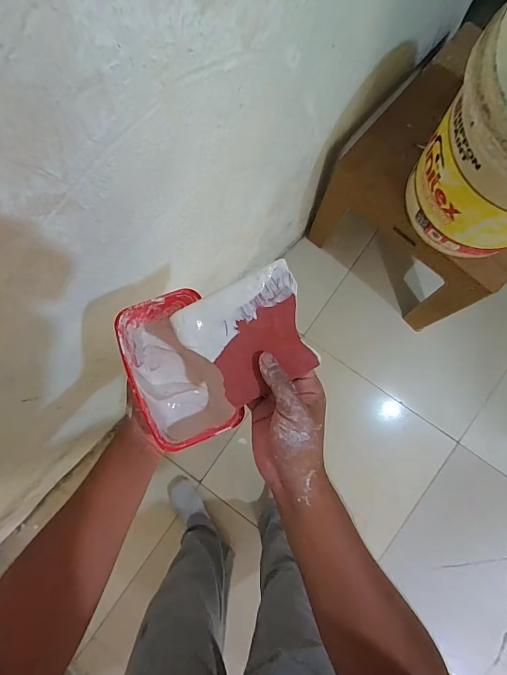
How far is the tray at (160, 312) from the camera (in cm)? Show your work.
Opposite edges: (147, 300), (202, 442)
Physical size ≈ 17.2 cm
Apparent size = √((202 − 147)² + (442 − 300)²) = 152 px
Focal length ≈ 370 px
Distance from the camera = focal length × physical size ÷ apparent size = 370 × 17.2 ÷ 152 = 41.9 cm
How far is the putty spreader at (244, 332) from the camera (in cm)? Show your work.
Opposite edges: (178, 340), (295, 281)
Physical size ≈ 12.6 cm
Apparent size = √((295 − 178)² + (340 − 281)²) = 131 px
Distance from the camera = focal length × physical size ÷ apparent size = 370 × 12.6 ÷ 131 = 35.6 cm
